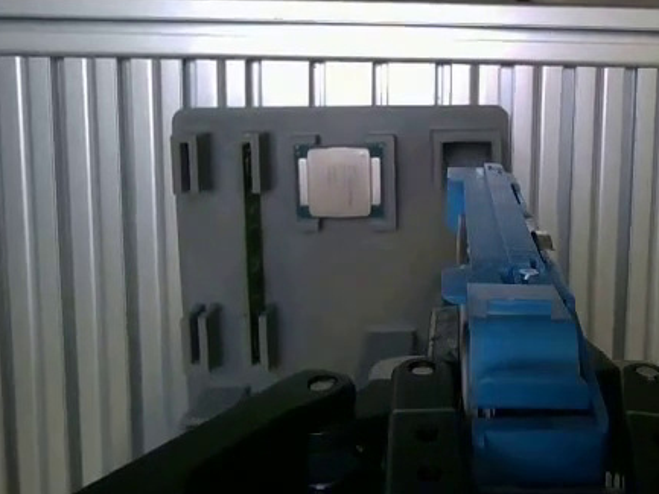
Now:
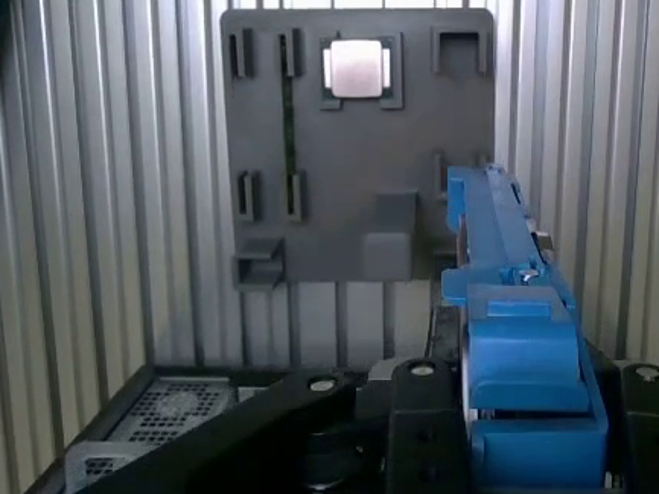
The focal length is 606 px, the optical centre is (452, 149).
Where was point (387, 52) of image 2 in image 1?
[377, 161]
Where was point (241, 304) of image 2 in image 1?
hidden
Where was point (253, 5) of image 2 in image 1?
[214, 102]
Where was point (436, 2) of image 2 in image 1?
[437, 97]
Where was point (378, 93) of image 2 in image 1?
[365, 212]
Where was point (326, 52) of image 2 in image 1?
[302, 161]
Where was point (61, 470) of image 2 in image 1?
out of view
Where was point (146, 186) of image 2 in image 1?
[80, 321]
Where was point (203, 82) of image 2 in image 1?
[151, 195]
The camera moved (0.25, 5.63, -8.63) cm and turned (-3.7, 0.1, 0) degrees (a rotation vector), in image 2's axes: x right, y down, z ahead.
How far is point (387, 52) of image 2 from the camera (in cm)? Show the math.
Same point in image 1: (377, 161)
Lens distortion: small
Corrected for the turn = (377, 161) rotated by (3.7, -0.1, 0) degrees = (376, 122)
Shift in y = 122 - 52 = 70 px
Pixels from centre = 122 - 149 = -27 px
Depth = (focal length * move down - pixels from centre * move ahead) / shift = (606 * 5.63 - (-27) * (-8.63)) / 70 = (3411.78 - 233.01) / 70 = 3178.77 / 70 = 45.4 cm
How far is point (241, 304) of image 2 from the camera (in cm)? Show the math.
Same point in image 1: hidden, so can't triangulate
Depth ~ 49.2 cm
